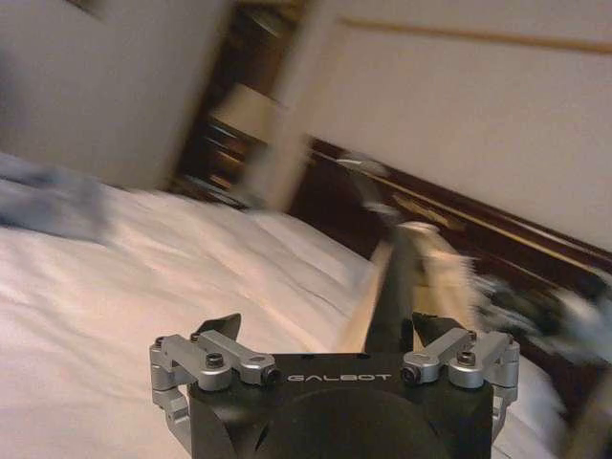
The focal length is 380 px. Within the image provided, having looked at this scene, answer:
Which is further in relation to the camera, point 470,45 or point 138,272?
point 470,45

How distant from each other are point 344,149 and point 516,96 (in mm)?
960

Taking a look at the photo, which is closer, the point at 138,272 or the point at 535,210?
the point at 138,272

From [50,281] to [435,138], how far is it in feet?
6.06

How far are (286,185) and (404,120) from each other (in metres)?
0.93

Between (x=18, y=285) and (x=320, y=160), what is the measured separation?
1.95 meters

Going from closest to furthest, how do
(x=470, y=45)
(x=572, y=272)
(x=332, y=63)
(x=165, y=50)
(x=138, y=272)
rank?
(x=138, y=272) → (x=572, y=272) → (x=470, y=45) → (x=332, y=63) → (x=165, y=50)

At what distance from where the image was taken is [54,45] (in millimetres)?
2768

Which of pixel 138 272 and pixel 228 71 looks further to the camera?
pixel 228 71

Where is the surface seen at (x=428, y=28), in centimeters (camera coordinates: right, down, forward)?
(68.9, -117.7, 212.6)

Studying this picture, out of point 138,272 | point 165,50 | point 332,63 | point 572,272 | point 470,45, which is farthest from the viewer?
point 165,50

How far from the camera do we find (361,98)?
2363 mm

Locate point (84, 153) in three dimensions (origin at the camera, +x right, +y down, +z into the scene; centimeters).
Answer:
(-191.9, -70.0, 321.0)

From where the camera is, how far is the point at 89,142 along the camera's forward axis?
10.492 feet

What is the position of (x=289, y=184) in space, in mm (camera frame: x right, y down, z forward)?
(-130, -356, 2647)

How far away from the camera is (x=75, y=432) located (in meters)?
0.49

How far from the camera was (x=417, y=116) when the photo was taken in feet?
6.88

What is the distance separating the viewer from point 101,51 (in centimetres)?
297.8

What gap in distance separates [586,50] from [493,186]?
0.68 meters

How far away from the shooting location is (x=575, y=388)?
56.21 inches

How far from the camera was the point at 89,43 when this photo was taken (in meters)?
2.90

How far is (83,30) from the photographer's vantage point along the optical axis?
9.335 feet

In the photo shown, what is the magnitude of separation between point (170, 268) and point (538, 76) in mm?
1806
